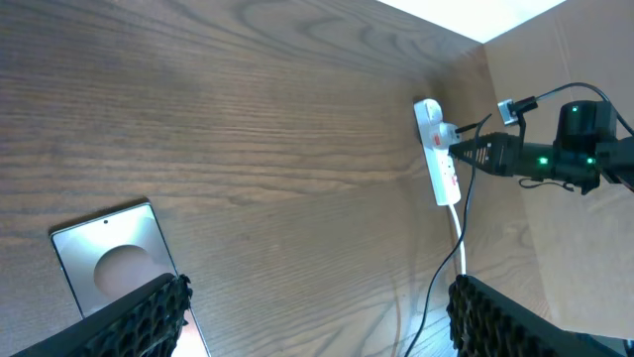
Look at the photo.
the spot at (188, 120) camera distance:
34cm.
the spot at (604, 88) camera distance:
73cm.
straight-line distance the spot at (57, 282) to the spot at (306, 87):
35cm.
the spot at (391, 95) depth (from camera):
59cm.
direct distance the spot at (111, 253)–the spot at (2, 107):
14cm.
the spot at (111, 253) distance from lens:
27cm.
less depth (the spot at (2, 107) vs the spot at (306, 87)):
The spot at (2, 107).
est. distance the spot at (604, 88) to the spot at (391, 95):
54cm.
